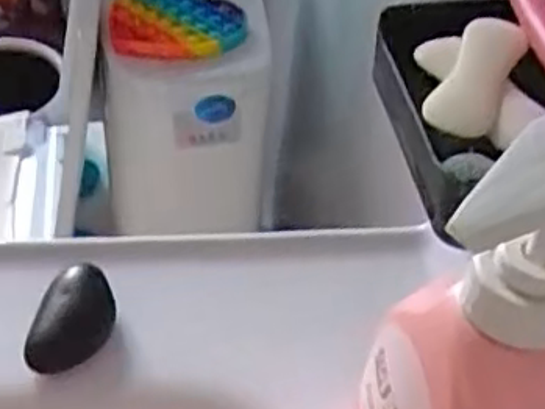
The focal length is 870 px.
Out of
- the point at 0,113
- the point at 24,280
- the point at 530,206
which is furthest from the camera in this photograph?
the point at 0,113

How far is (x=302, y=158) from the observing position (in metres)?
1.139

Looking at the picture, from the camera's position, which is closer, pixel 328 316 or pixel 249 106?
pixel 328 316

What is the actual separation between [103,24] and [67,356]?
1.309 ft

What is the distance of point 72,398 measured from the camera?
16.30 inches

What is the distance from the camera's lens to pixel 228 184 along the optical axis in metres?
0.871

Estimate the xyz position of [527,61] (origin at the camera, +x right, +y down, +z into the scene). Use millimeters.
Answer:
(110, -63, 396)

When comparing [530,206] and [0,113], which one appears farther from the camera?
[0,113]

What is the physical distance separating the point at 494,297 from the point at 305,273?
8.64 inches

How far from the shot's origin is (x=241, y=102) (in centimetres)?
77.4

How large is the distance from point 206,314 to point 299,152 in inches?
26.93

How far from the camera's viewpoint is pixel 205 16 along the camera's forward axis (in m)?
0.805

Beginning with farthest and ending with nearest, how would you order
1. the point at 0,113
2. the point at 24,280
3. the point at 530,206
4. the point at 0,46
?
the point at 0,46
the point at 0,113
the point at 24,280
the point at 530,206

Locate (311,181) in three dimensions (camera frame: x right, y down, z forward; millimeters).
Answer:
(49, -30, 1139)

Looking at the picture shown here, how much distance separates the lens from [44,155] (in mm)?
1208

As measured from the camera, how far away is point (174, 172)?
83.9 cm

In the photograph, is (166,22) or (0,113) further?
(0,113)

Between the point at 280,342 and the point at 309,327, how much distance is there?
18 millimetres

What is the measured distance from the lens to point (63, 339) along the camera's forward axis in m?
0.422

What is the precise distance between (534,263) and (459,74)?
0.458 feet

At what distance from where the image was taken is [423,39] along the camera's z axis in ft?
1.354

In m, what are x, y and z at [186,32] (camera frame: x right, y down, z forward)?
(-0.078, -0.157, 0.786)

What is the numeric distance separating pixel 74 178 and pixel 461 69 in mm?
881
